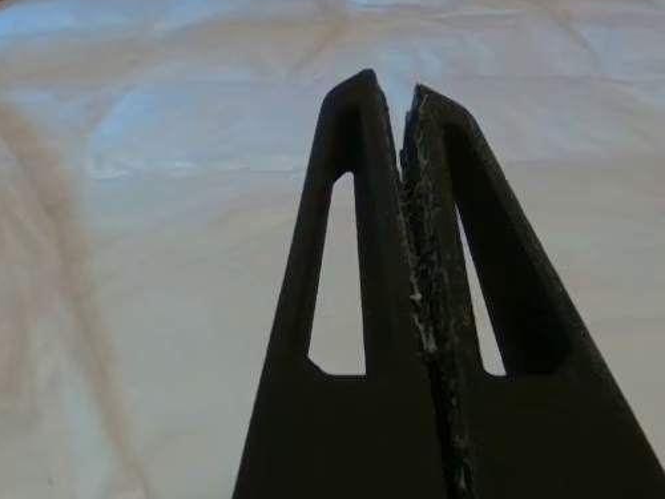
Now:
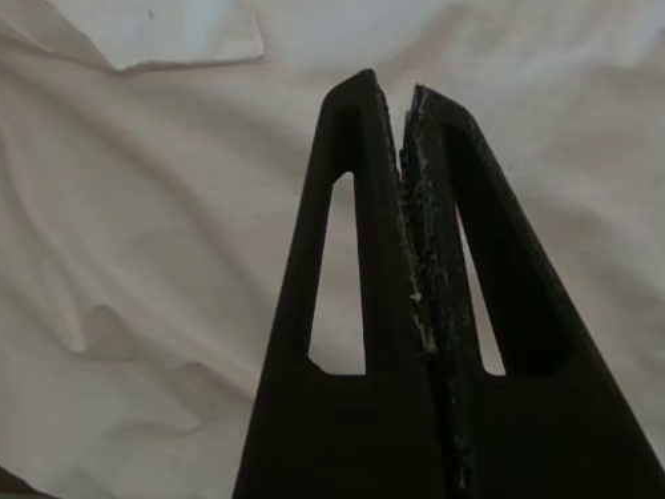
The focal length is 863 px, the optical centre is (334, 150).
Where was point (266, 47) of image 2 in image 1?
[147, 496]
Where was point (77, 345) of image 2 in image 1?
out of view
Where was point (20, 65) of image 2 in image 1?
out of view
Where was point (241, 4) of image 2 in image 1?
[124, 460]
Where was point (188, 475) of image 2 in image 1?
out of view
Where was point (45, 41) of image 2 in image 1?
out of view
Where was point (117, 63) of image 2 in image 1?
out of view
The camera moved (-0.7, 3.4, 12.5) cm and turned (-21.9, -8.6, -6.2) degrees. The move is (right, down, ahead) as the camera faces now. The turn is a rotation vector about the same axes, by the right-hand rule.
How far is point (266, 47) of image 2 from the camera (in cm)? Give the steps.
In image 1: (147, 496)
Lens distortion: small
Without the rotation = (147, 496) rotated by (21.9, 8.6, 6.2) degrees = (273, 133)
Parallax in y = 133 - 47 = 86 px
Pixels from centre = 133 - 150 = -17 px
Depth = (focal length * move down - pixels from centre * move ahead) / parallax = (863 * 3.4 - (-17) * 12.5) / 86 = (2934.2 - (-212.5)) / 86 = 3146.7 / 86 = 36.6 cm
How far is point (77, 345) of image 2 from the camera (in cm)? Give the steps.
In image 1: out of view, so can't triangulate
Depth by eye ~ 34.9 cm
